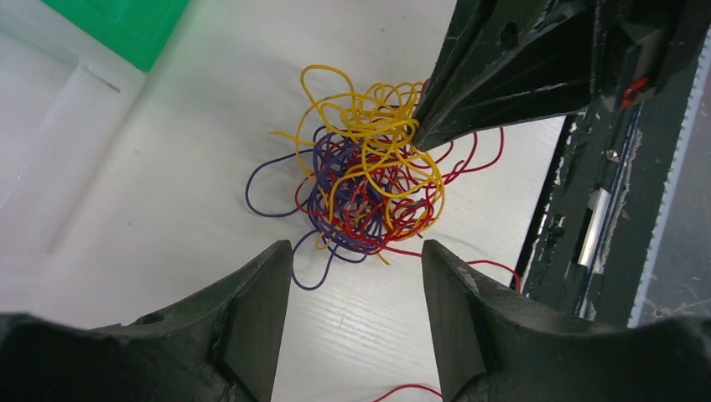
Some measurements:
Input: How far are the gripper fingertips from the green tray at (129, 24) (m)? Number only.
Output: 0.164
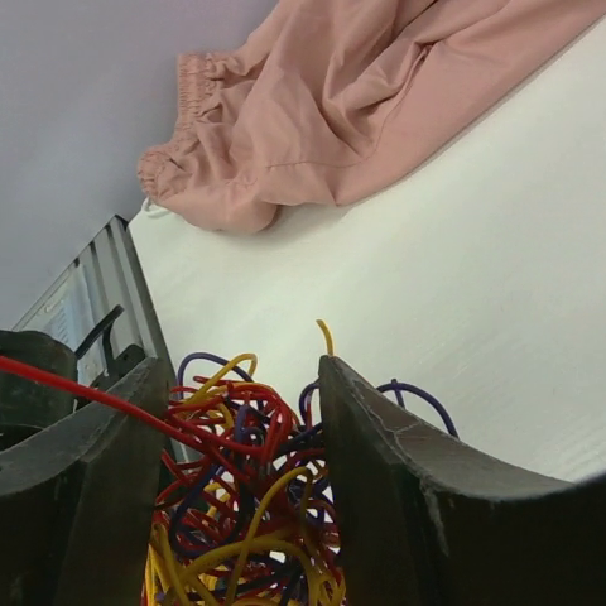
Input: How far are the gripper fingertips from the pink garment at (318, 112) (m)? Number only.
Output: 0.299
